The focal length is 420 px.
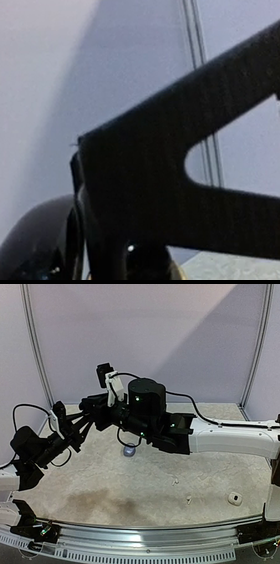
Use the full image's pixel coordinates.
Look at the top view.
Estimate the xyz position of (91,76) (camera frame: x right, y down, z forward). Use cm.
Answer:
(-8.8, -11.6, 76.5)

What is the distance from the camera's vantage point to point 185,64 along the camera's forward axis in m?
0.971

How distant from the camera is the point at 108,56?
79.8cm

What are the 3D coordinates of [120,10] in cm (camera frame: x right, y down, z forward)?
(-3.9, -25.9, 82.3)

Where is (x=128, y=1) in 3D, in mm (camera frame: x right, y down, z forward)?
(-22, -284, 842)

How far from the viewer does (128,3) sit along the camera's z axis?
842 millimetres

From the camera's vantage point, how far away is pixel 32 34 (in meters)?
0.678

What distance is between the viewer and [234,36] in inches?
35.91

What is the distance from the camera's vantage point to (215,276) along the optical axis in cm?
80.4

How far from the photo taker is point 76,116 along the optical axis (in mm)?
737

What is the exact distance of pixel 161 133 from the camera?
6.0 centimetres

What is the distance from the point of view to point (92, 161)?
2.38 inches

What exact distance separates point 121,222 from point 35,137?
25.16 inches

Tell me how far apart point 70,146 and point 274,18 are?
1.625 ft
